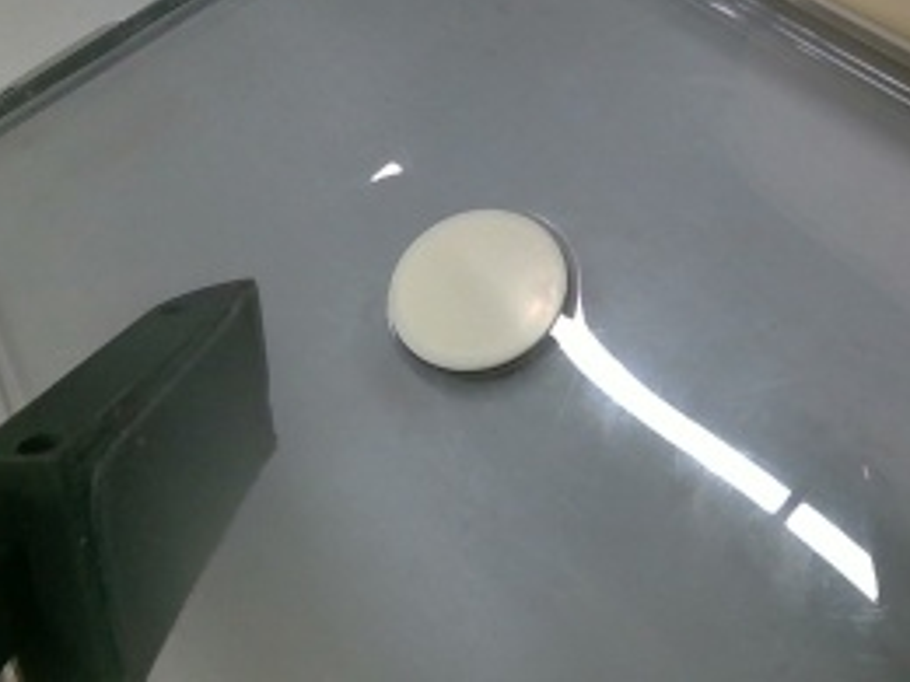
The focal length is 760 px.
(1) Distance of the small white disc from the lens?
Options: 6 inches | 9 inches
Solution: 6 inches
(2) Would a ruler show the small white disc as wider than 2 inches?
Options: No | Yes
Solution: No
